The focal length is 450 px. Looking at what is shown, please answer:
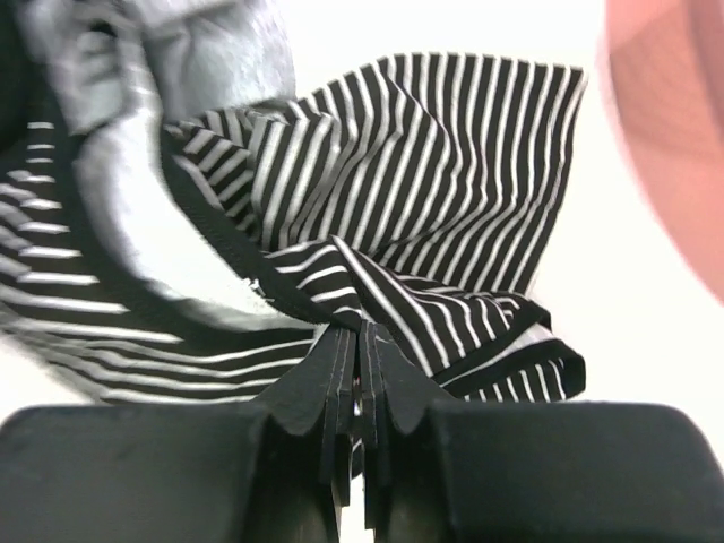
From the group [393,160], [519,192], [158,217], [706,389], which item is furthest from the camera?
[706,389]

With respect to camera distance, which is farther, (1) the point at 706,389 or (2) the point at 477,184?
(1) the point at 706,389

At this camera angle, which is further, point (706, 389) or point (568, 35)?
point (706, 389)

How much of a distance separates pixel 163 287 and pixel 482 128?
0.175 m

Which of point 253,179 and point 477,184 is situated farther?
point 477,184

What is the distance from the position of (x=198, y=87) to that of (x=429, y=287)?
0.156 meters

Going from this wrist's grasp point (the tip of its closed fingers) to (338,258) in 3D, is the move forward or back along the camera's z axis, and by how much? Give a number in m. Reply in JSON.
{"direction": "forward", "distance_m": 0.027}

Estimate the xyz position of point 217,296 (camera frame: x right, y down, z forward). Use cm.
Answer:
(-5.0, 0.9, 15.6)

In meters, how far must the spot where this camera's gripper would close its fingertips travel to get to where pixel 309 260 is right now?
0.039

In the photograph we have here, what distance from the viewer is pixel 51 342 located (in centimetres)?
17.1

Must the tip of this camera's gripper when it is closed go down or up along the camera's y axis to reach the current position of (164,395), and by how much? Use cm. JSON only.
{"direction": "down", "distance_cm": 3.1}

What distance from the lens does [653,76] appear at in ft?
0.809

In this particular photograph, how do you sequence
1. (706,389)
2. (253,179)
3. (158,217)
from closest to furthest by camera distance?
(158,217) → (253,179) → (706,389)

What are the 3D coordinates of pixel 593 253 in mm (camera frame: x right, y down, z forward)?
(137, -9, 260)

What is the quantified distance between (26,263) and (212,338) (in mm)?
74

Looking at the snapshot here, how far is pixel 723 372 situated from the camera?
0.269 meters

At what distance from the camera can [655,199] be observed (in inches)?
10.05

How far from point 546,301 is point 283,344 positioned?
0.548 feet

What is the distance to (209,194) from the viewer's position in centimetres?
17.5

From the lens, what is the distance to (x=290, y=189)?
20.0 centimetres

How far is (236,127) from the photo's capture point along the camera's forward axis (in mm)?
209

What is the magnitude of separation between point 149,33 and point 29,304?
0.140 metres

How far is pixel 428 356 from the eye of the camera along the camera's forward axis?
0.582 ft

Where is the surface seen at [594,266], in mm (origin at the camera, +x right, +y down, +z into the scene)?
(138, -2, 261)

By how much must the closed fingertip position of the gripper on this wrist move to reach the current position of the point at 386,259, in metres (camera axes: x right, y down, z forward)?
(0.016, -0.024, 0.073)

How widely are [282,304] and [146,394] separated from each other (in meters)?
0.073

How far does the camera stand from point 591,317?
26.4 centimetres
